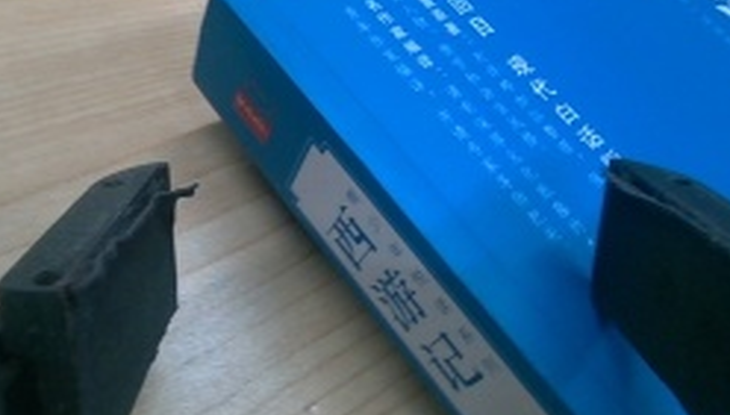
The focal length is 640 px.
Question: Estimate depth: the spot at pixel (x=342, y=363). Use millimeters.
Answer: 135

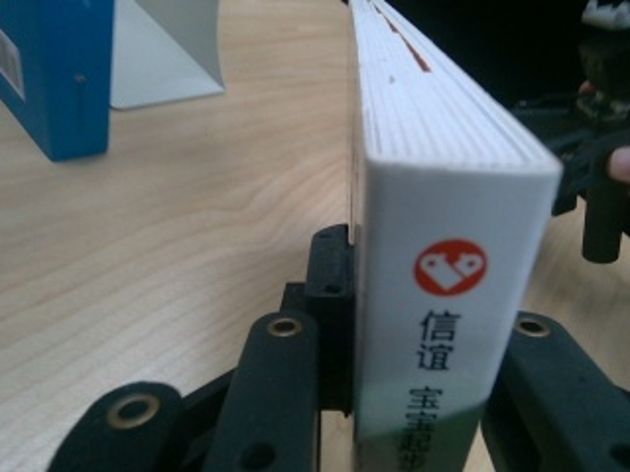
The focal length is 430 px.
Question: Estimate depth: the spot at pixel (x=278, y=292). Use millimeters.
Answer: 221

